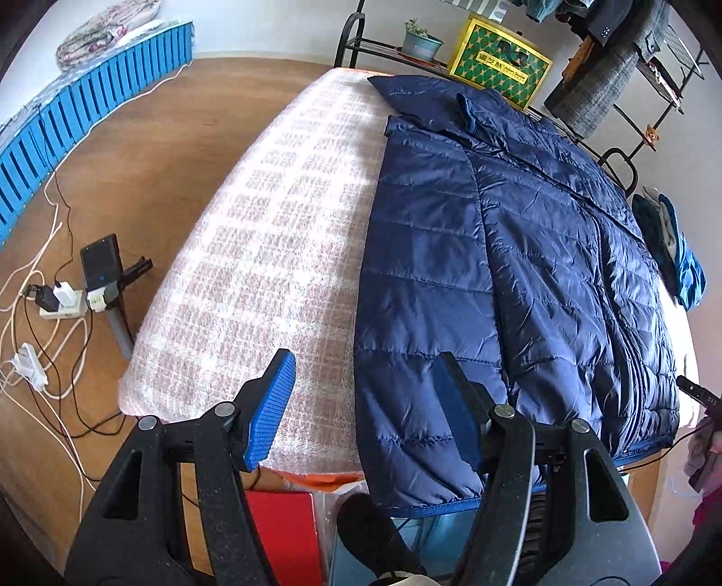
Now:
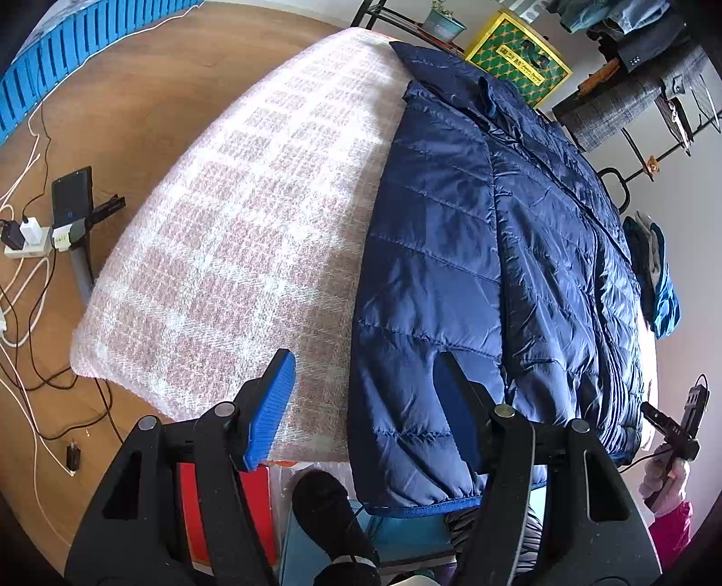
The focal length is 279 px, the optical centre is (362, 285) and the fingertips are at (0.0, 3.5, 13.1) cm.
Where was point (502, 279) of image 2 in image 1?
[495, 289]
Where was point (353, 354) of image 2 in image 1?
[355, 374]
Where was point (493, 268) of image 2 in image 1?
[484, 281]
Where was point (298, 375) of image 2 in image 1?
[313, 397]
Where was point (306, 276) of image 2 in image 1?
[312, 314]
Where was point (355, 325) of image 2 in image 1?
[355, 350]
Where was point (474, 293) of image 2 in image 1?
[465, 307]
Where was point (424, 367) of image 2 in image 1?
[419, 379]
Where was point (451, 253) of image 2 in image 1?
[439, 274]
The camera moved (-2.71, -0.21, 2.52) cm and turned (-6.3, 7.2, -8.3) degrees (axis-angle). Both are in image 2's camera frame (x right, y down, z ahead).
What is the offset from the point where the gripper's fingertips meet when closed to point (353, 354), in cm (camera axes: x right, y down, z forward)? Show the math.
In image 1: (355, 374)
Lens distortion: small
Without the rotation = (355, 374) rotated by (6.3, -7.2, 8.3) degrees = (310, 338)
Parallax in x = 310 - 353 = -43 px
Pixels from centre = 310 - 362 = -52 px
Depth = (focal length * move right - pixels from centre * move ahead) / parallax = (279 * (-2.71) - (-52) * 2.52) / (-43) = (-756.09 - (-131.04)) / (-43) = -625.05 / (-43) = 14.5 cm
Right of the camera = (x - centre x) * depth / focal length = (353 - 362) * 14.5 / 279 = -0.5 cm
Down from the camera = (y - centre y) * depth / focal length = (354 - 285) * 14.5 / 279 = 3.6 cm
From the fingertips = (right, down, depth) - fingertips = (-0.5, 3.6, 14.5) - (0.0, 3.5, 13.1) = (-0.5, 0.1, 1.4) cm
If I closed now, would that point be between the fingertips? maybe
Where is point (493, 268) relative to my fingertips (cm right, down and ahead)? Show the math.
In image 1: (484, 281)
Lens distortion: small
Without the rotation = (484, 281) rotated by (6.3, -7.2, 8.3) degrees = (446, 266)
Parallax in x = 446 - 493 = -47 px
Pixels from centre = 446 - 362 = 84 px
Depth = (focal length * move right - pixels from centre * move ahead) / parallax = (279 * (-2.71) - 84 * 2.52) / (-47) = (-756.09 - 211.68) / (-47) = -967.77 / (-47) = 20.6 cm
Right of the camera: about 10.6 cm
Down from the camera: about -1.3 cm
From the fingertips = (right, down, depth) - fingertips = (10.6, -1.3, 20.6) - (0.0, 3.5, 13.1) = (10.6, -4.8, 7.5) cm
If I closed now, would that point be between the fingertips? no
